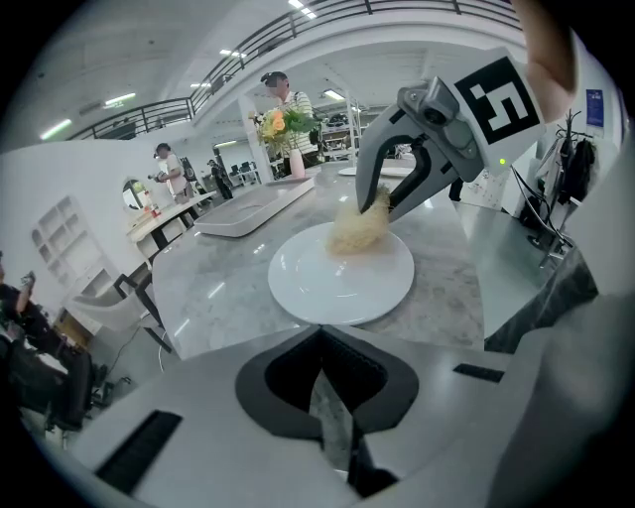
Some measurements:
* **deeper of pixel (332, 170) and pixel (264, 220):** Pixel (332, 170).
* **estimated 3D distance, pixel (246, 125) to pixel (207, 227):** 151.5 inches.
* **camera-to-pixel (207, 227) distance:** 11.1 inches.
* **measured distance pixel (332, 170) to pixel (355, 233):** 24.6 inches.
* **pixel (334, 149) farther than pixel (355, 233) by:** 89.6 inches.
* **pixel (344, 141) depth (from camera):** 89.2 inches.
